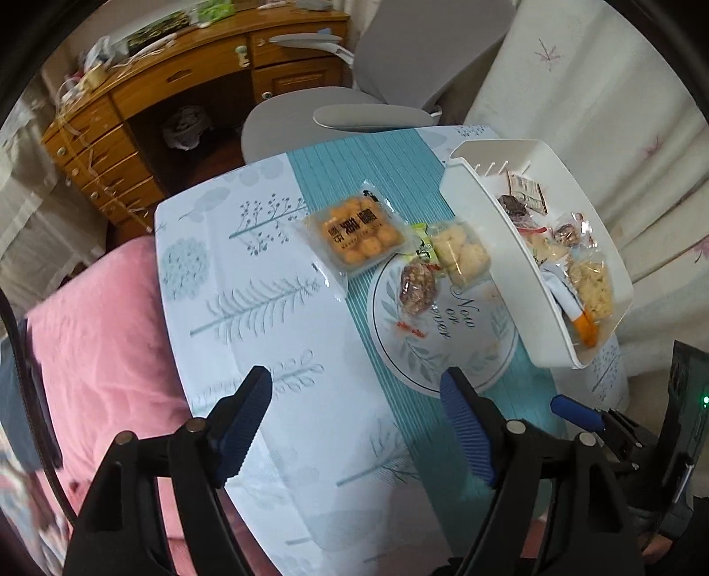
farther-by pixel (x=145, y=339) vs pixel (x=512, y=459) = 325 millimetres
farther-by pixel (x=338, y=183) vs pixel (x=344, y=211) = 63 millimetres
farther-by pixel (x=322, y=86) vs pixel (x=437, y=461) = 550 millimetres
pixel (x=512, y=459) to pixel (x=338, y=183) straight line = 359 millimetres
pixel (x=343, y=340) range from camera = 286 millimetres
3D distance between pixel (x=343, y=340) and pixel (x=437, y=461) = 174 millimetres
